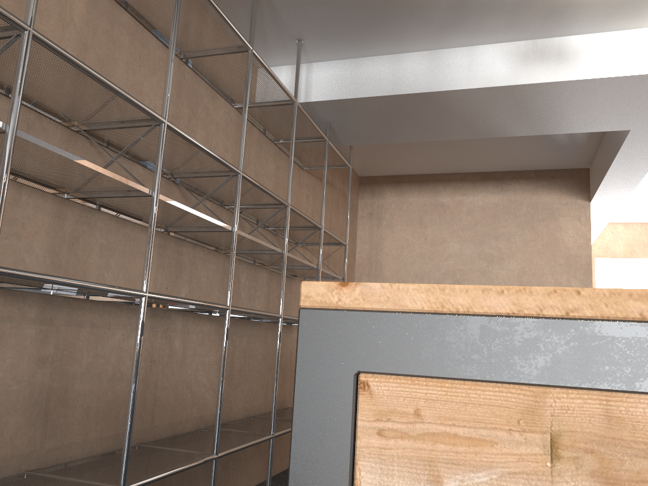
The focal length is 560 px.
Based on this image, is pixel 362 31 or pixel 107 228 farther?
pixel 362 31

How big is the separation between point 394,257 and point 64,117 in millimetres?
3953

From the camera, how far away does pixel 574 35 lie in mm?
2865

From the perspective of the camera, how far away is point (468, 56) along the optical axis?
9.91 ft

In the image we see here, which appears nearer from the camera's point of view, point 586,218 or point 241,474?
point 241,474

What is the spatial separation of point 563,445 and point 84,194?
1.79 metres

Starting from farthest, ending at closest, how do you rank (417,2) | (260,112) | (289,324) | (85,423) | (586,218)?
(586,218) > (289,324) > (260,112) > (417,2) > (85,423)

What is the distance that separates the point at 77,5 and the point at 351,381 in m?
1.99

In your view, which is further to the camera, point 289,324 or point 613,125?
point 289,324

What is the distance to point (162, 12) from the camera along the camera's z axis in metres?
2.47

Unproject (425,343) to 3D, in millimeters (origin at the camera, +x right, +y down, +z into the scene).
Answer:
(84, 85, 465)

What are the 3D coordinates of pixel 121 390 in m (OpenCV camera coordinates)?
(-0.80, 0.59, 2.21)

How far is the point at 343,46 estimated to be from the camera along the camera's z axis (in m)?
3.10

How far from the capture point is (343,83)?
3222 millimetres

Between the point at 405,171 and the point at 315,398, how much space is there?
515cm

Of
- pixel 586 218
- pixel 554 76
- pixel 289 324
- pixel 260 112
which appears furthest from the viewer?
pixel 586 218

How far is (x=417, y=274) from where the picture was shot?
540 centimetres

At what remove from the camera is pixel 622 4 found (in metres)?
2.59

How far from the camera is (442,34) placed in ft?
9.61

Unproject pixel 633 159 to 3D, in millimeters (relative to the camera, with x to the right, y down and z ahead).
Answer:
(2147, -573, 3890)

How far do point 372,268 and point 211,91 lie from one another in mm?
3055

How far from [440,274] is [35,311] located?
407 centimetres

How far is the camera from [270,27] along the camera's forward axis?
9.71 ft
